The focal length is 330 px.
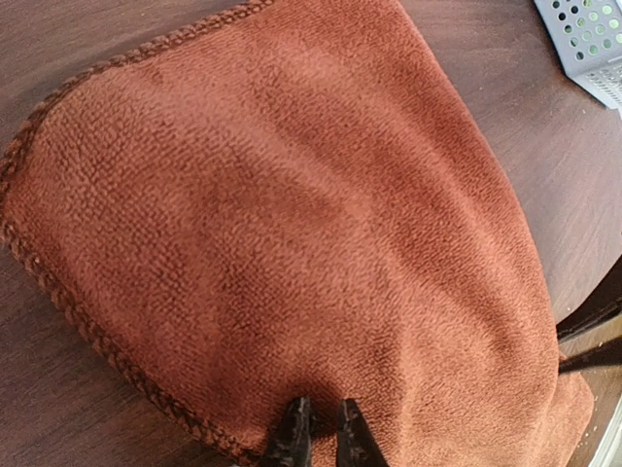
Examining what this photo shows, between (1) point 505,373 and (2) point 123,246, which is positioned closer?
(2) point 123,246

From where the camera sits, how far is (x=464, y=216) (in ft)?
0.357

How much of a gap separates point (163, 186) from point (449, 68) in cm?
14.7

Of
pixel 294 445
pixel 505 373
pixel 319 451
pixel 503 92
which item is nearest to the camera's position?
pixel 294 445

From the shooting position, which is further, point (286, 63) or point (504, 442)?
point (504, 442)

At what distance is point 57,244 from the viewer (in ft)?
0.204

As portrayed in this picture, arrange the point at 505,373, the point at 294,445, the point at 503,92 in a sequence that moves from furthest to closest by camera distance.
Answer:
the point at 503,92 > the point at 505,373 > the point at 294,445

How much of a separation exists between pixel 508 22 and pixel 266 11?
21.2cm

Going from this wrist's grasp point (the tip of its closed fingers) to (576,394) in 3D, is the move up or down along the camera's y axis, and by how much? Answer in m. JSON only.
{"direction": "down", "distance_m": 0.061}

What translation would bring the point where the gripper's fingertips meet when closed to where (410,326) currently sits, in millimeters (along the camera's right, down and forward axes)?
(29, -26, 9)

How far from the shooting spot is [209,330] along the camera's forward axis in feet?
0.264

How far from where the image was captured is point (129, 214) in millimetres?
70

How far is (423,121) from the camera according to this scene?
0.110m

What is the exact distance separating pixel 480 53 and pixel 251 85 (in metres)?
0.153

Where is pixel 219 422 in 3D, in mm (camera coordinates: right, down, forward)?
(-29, 52, 82)

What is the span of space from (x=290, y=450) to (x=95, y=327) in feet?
0.186

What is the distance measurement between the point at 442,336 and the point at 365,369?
0.033 meters

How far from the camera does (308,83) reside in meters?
0.096

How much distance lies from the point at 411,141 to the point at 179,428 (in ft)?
0.396

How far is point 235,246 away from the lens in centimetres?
8.3

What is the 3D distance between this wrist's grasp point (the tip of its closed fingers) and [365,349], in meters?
0.025

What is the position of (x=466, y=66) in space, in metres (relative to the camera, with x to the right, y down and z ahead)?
(0.081, -0.097, 0.150)

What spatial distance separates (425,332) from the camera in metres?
0.105

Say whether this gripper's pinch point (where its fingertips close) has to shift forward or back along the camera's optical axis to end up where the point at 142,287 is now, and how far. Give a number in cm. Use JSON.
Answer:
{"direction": "back", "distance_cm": 2.0}

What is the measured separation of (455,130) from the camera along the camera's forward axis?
0.113 meters

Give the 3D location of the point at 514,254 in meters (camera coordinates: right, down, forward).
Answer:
(0.078, 0.004, 0.115)
